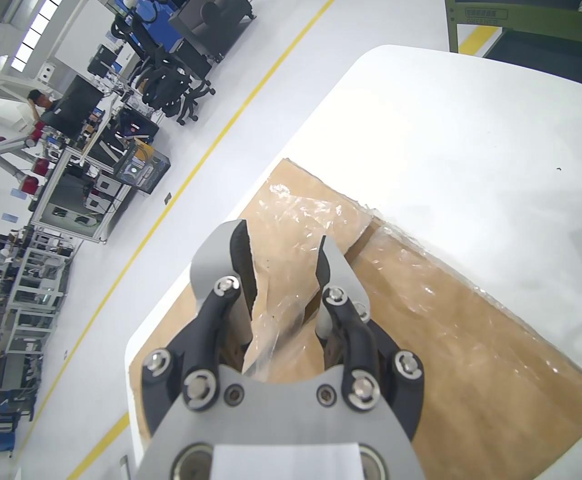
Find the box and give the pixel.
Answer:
(455, 342)

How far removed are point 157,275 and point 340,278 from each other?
2.12m

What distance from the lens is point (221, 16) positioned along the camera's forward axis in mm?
2269

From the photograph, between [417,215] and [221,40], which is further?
[221,40]

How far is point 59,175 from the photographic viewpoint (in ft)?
7.66

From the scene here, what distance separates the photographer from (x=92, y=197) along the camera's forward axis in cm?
260.5

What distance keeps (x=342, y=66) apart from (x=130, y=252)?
2651 millimetres

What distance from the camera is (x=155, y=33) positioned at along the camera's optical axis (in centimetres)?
250.4

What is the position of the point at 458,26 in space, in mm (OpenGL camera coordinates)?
(912, 1129, -990)

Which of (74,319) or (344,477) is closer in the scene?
(344,477)

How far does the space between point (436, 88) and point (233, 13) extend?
10.537 ft

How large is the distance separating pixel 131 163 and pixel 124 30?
1.26m

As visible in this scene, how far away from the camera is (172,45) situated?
2.64 meters

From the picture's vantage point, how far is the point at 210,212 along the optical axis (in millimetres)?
1687

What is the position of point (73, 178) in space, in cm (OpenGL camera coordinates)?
(-270.5, 81.4, -262.1)

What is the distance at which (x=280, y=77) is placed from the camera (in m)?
1.71

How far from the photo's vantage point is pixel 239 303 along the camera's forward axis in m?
0.09

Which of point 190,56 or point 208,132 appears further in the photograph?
point 190,56
